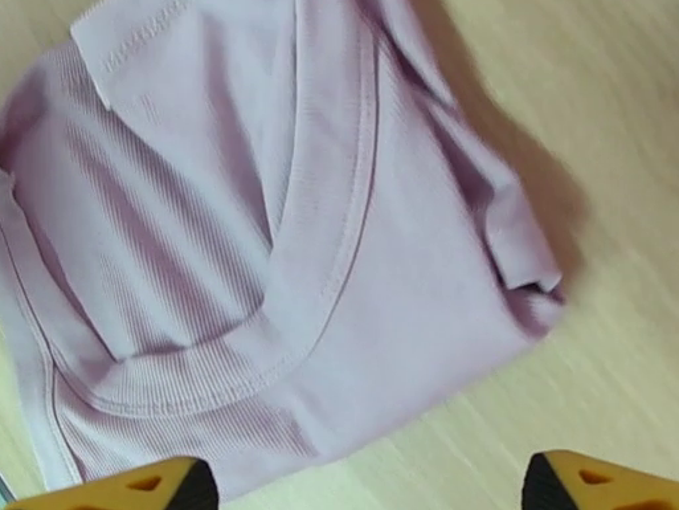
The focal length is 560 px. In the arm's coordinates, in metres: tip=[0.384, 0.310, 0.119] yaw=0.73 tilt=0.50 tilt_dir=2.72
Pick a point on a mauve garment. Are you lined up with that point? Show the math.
Mauve garment: pixel (257, 247)
Going straight down, the gripper lands at: (429, 358)
Offset right in the image ≈ -0.061 m
Offset up in the image ≈ 0.034 m
Image right, in the arm's axes = (cos(yaw), sin(yaw)) = (cos(0.73), sin(0.73)) = (0.745, 0.667)
Image up, in the arm's axes = (-sin(yaw), cos(yaw)) = (-0.667, 0.745)
Move = offset right × image right + offset up × image up = -0.061 × (0.745, 0.667) + 0.034 × (-0.667, 0.745) = (-0.068, -0.015) m
Target = tip + move = (0.384, 0.310) + (-0.068, -0.015) = (0.316, 0.295) m
Distance to move = √((-0.068)² + (-0.015)²) = 0.070 m
Lined up (within 0.02 m)? 0.070 ≥ 0.02, so no
